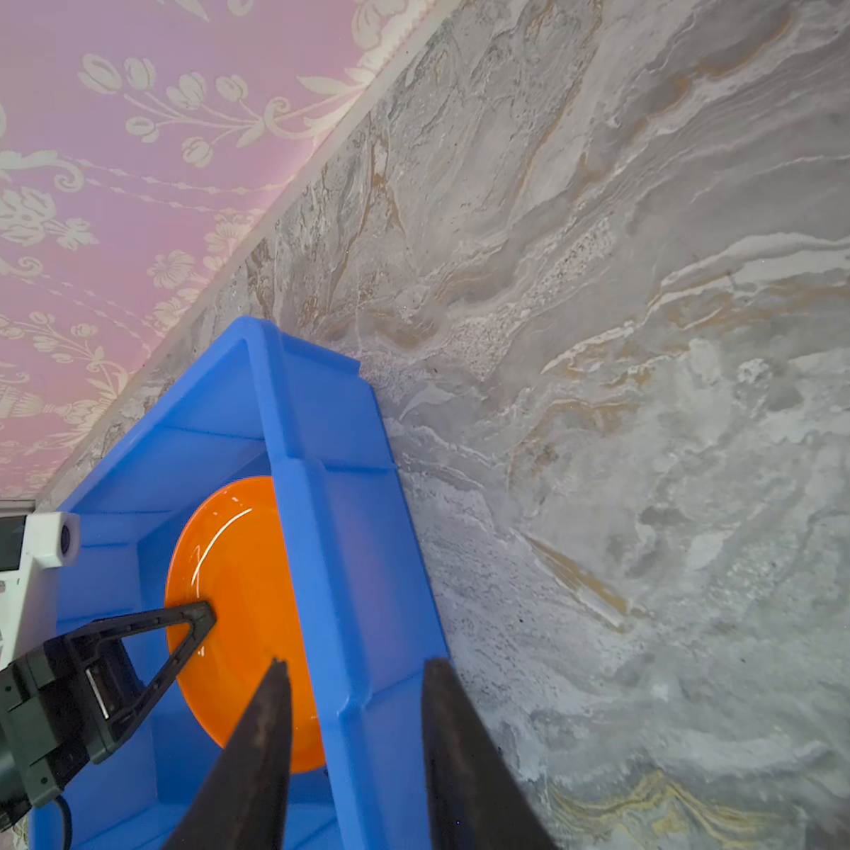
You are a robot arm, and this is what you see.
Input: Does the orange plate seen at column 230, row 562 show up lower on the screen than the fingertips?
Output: no
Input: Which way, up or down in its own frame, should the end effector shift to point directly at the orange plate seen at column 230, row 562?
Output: down
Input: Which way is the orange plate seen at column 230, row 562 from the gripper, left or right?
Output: left
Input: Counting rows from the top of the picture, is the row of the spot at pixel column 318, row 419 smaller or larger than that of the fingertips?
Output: smaller
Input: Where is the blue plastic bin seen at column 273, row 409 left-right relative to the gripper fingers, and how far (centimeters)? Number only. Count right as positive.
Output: -3.4
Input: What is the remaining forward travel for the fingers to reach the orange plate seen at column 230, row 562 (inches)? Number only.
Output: 7.1
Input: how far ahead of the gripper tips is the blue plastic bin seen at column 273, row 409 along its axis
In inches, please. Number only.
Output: 5.1
